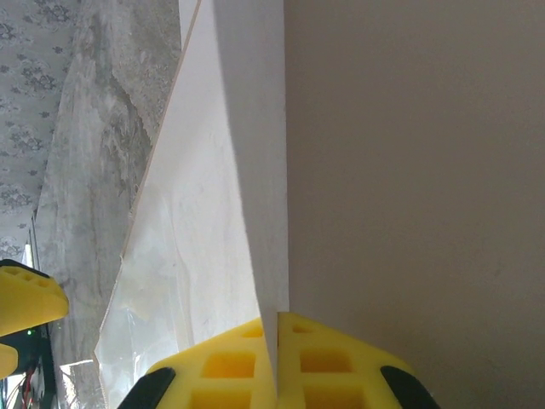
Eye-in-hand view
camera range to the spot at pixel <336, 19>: 0.118 m
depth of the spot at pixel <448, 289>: 0.081 m
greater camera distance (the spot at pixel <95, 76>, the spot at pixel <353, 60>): the spot at pixel <95, 76>
